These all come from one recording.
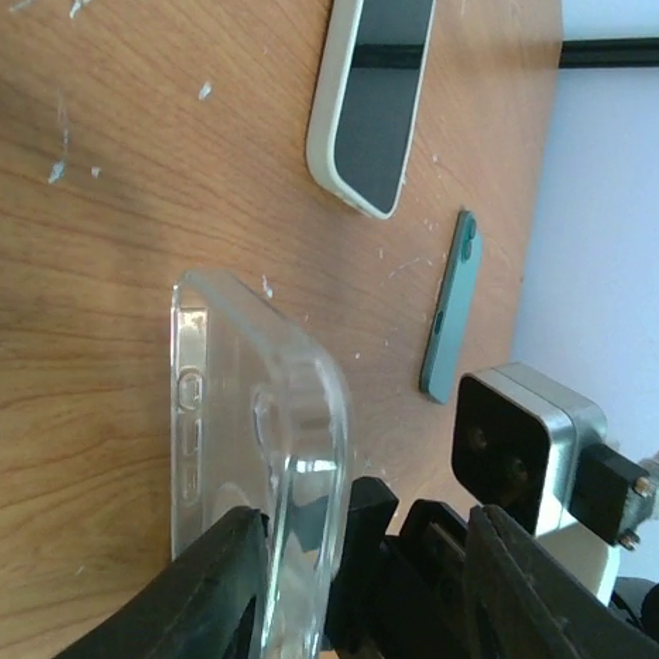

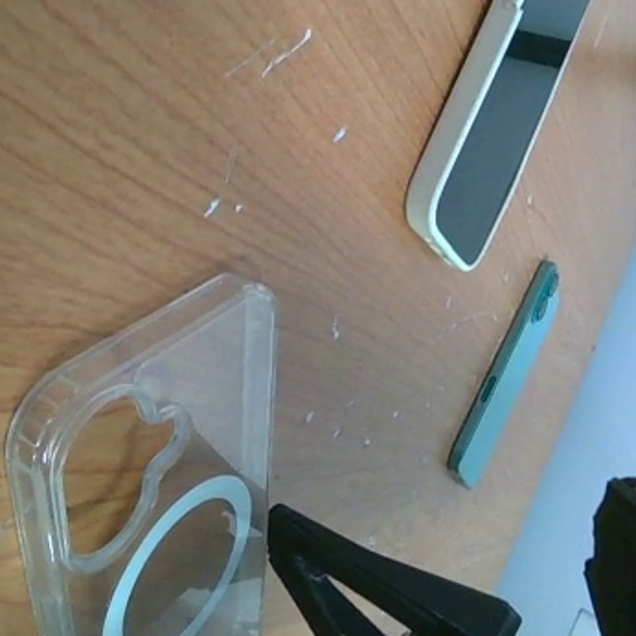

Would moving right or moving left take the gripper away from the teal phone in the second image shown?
Left

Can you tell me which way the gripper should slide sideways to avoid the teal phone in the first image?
Left

